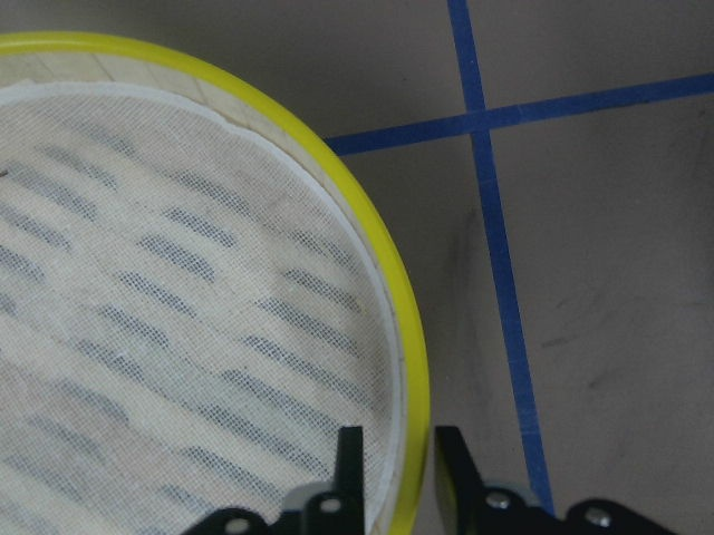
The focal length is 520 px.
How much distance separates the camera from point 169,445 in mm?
217

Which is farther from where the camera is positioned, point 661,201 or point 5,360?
point 661,201

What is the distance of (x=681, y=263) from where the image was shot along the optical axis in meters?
0.263

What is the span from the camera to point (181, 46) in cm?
26.2

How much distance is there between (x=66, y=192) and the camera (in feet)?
0.705

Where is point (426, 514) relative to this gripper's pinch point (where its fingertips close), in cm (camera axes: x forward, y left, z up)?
(10.1, -2.1, -6.7)

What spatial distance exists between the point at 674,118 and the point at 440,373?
7.01 inches

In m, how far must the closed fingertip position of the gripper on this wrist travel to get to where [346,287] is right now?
0.071

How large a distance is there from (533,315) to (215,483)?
0.168 metres

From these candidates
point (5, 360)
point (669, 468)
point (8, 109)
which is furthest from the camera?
point (669, 468)

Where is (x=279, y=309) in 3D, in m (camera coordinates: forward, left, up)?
(0.221, 0.036, -0.019)

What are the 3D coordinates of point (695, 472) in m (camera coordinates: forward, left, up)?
(0.262, -0.170, -0.107)

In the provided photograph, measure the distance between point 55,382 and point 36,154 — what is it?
9.6 cm

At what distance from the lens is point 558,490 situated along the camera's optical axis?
0.261m

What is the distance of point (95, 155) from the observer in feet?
0.689

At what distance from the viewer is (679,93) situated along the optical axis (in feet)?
0.866

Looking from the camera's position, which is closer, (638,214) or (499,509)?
(499,509)

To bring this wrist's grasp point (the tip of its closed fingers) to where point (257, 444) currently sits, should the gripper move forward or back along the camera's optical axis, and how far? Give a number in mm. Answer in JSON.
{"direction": "forward", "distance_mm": 55}

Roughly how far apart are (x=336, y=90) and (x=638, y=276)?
0.181 meters

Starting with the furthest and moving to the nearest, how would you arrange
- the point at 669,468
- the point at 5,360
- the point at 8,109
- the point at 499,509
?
the point at 669,468 > the point at 5,360 > the point at 8,109 > the point at 499,509

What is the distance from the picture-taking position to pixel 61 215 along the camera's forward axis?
0.714ft

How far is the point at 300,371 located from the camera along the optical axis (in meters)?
0.217

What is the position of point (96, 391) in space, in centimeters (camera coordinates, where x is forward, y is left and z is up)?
(22.2, 11.6, -5.5)

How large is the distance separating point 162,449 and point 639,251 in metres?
0.246

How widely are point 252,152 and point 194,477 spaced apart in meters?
0.135

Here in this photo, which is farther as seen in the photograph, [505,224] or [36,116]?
[505,224]

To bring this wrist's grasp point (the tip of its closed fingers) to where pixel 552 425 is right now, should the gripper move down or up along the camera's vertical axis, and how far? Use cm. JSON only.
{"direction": "down", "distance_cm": 2.2}
